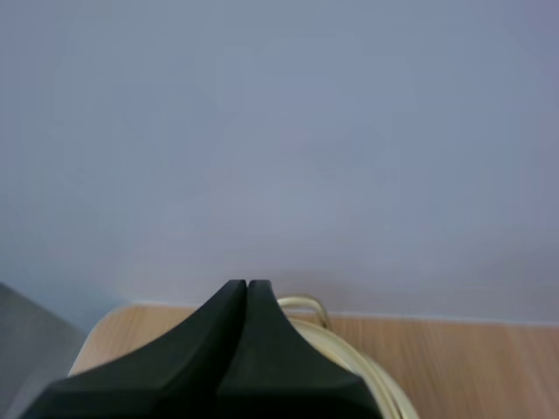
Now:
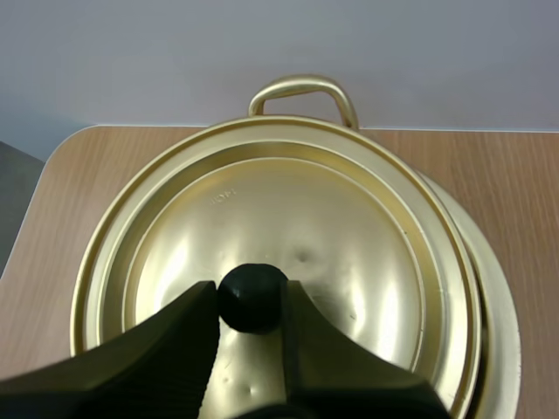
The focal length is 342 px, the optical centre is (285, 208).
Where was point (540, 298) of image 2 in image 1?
out of view
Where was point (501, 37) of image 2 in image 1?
[410, 273]
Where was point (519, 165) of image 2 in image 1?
[446, 345]
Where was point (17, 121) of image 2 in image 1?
[73, 298]
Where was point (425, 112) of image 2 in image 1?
[378, 306]
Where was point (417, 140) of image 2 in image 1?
[376, 325]
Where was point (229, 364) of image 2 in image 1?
out of view
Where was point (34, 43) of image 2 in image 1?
[119, 260]
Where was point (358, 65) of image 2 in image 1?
[329, 281]
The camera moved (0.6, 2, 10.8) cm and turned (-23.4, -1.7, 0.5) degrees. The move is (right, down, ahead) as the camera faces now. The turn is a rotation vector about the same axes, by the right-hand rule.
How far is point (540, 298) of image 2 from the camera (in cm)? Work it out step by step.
Same point in image 1: out of view, so can't triangulate
Estimated depth ≈ 18.7 cm
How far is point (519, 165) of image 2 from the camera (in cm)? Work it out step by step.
Same point in image 1: (446, 345)
Lens distortion: small
With the camera's turn undone = (446, 345) rotated by (23.4, 1.7, -0.5) degrees = (447, 198)
Disparity in x = 447 - 519 = -72 px
Pixels from centre = 447 - 285 = 162 px
Depth = (focal length × move right - pixels from centre × move ahead) / disparity = (342 × 0.6 - 162 × 10.8) / (-72) = (205.2 - 1749.6) / (-72) = -1544.4 / (-72) = 21.5 cm
